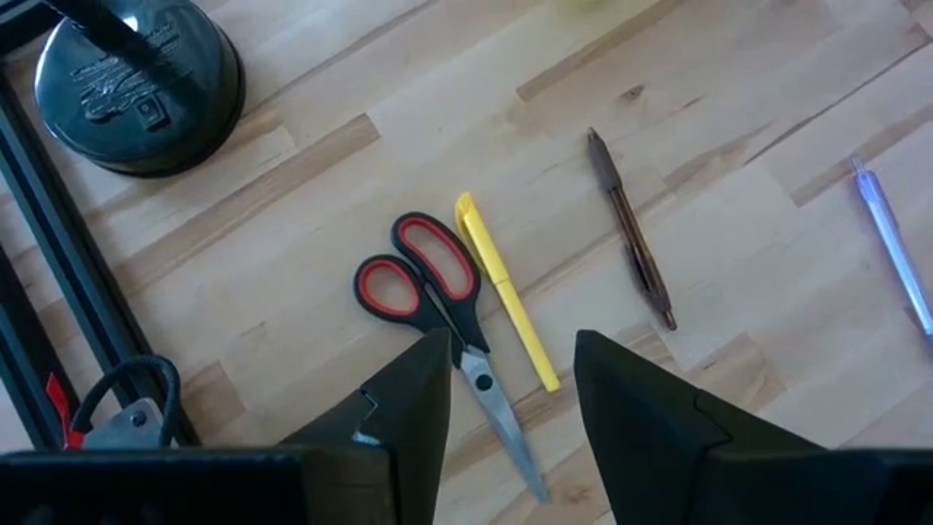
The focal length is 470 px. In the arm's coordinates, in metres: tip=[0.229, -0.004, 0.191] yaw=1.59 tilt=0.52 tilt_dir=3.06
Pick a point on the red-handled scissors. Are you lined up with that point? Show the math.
Red-handled scissors: pixel (461, 312)
Where the gripper would land: (471, 348)
Offset right in the image ~ -0.007 m
Offset up in the image ~ 0.022 m
Image right, in the arm's axes = (cos(yaw), sin(yaw)) = (cos(1.59), sin(1.59)) = (-0.019, 1.000)
Image up, in the arm's axes = (-sin(yaw), cos(yaw)) = (-1.000, -0.019)
Move = offset right * image right + offset up * image up = -0.007 * (-0.019, 1.000) + 0.022 * (-1.000, -0.019) = (-0.022, -0.007) m
Target = tip + move = (0.229, -0.004) + (-0.022, -0.007) = (0.207, -0.011) m
Length of the move = sqrt((-0.022)**2 + (-0.007)**2) = 0.023 m
Lined up (within 0.02 m)? 0.023 >= 0.02, so no
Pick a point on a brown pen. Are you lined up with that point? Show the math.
Brown pen: pixel (633, 231)
Where the gripper would land: (471, 348)
Offset right in the image ~ 0.105 m
Offset up in the image ~ 0.074 m
Image right, in the arm's axes = (cos(yaw), sin(yaw)) = (cos(1.59), sin(1.59)) = (-0.019, 1.000)
Image up, in the arm's axes = (-sin(yaw), cos(yaw)) = (-1.000, -0.019)
Move = offset right * image right + offset up * image up = 0.105 * (-0.019, 1.000) + 0.074 * (-1.000, -0.019) = (-0.076, 0.104) m
Target = tip + move = (0.229, -0.004) + (-0.076, 0.104) = (0.153, 0.100) m
Length of the move = sqrt((-0.076)**2 + 0.104**2) = 0.129 m
Lined up (within 0.02 m)? 0.129 >= 0.02, so no
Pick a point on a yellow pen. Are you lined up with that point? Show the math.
Yellow pen: pixel (519, 314)
Where the gripper would land: (471, 348)
Offset right in the image ~ 0.030 m
Offset up in the image ~ 0.020 m
Image right, in the arm's axes = (cos(yaw), sin(yaw)) = (cos(1.59), sin(1.59)) = (-0.019, 1.000)
Image up, in the arm's axes = (-sin(yaw), cos(yaw)) = (-1.000, -0.019)
Move = offset right * image right + offset up * image up = 0.030 * (-0.019, 1.000) + 0.020 * (-1.000, -0.019) = (-0.021, 0.030) m
Target = tip + move = (0.229, -0.004) + (-0.021, 0.030) = (0.208, 0.026) m
Length of the move = sqrt((-0.021)**2 + 0.030**2) = 0.037 m
Lined up (within 0.02 m)? 0.037 >= 0.02, so no
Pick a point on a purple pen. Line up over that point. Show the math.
Purple pen: pixel (892, 251)
Where the gripper would land: (471, 348)
Offset right in the image ~ 0.272 m
Offset up in the image ~ 0.059 m
Image right, in the arm's axes = (cos(yaw), sin(yaw)) = (cos(1.59), sin(1.59)) = (-0.019, 1.000)
Image up, in the arm's axes = (-sin(yaw), cos(yaw)) = (-1.000, -0.019)
Move = offset right * image right + offset up * image up = 0.272 * (-0.019, 1.000) + 0.059 * (-1.000, -0.019) = (-0.064, 0.271) m
Target = tip + move = (0.229, -0.004) + (-0.064, 0.271) = (0.165, 0.267) m
Length of the move = sqrt((-0.064)**2 + 0.271**2) = 0.278 m
Lined up before moving (within 0.02 m)? 0.278 >= 0.02, so no
